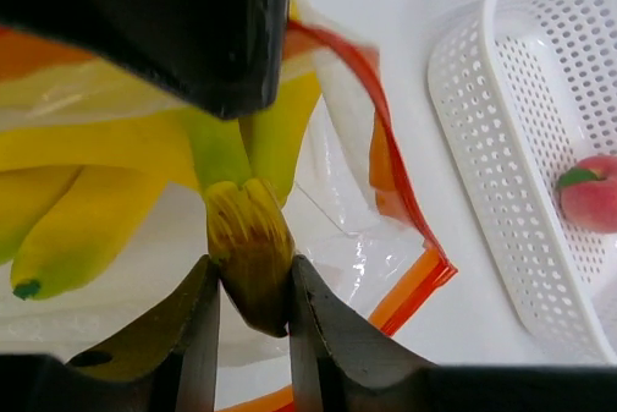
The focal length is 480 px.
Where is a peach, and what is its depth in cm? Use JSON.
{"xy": [605, 192], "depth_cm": 43.8}
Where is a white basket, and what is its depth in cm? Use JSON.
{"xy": [543, 82], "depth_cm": 50.6}
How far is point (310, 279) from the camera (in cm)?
12.0
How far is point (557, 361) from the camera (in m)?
0.457
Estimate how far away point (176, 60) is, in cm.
7.0
